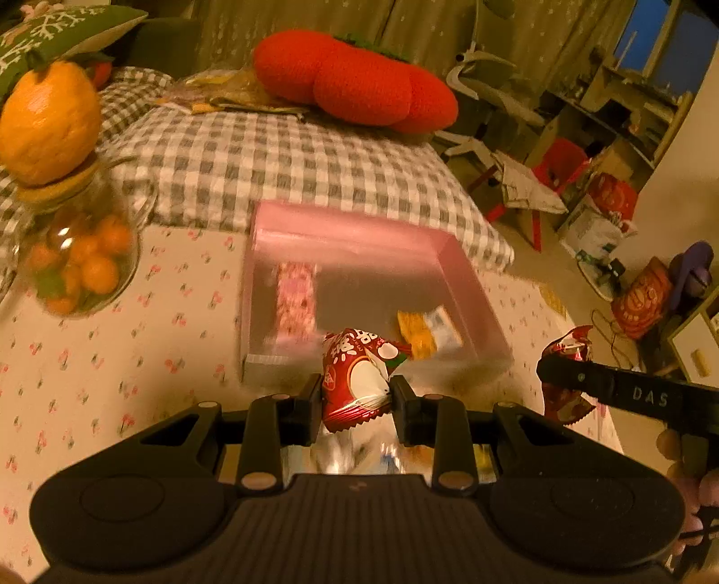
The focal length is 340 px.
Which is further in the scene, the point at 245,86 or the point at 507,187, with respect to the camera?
the point at 507,187

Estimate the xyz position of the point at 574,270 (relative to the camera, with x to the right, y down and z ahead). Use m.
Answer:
(1.073, -0.168, 1.384)

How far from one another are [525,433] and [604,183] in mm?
1808

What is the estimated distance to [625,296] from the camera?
121.6 cm

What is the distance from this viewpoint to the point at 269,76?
39.9 cm

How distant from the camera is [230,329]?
0.939 feet

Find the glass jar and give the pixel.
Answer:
(77,265)

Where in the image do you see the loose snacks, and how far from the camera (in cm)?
(359,449), 24.9 cm

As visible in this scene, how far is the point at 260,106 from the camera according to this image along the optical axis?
43.4 cm

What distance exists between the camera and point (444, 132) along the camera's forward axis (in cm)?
178.5

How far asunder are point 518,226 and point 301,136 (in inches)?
52.68

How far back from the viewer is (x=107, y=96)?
0.398 m

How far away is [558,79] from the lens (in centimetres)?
158.1

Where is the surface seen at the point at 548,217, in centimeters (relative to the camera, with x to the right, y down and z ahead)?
(113.7, -52.0, 169.8)

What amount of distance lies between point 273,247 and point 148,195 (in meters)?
0.160

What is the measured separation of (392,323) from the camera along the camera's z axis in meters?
0.347

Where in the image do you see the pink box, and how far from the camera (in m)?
(467, 288), 0.385 m

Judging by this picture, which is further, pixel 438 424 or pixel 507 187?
pixel 507 187

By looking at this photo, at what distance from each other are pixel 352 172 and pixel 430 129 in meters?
0.201

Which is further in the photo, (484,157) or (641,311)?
(484,157)
